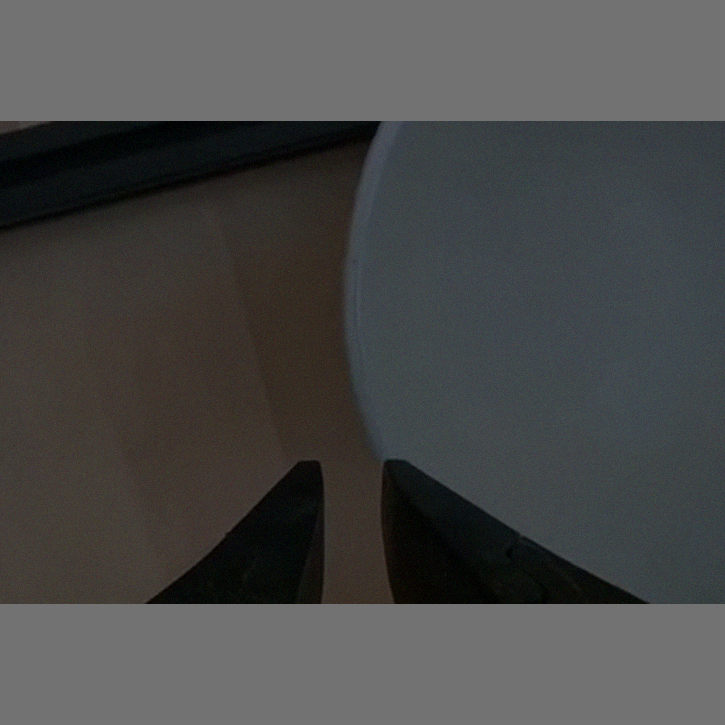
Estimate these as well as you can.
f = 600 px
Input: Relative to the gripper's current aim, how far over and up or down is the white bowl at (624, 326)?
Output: Go 8.8 cm to the right and 1.2 cm up.
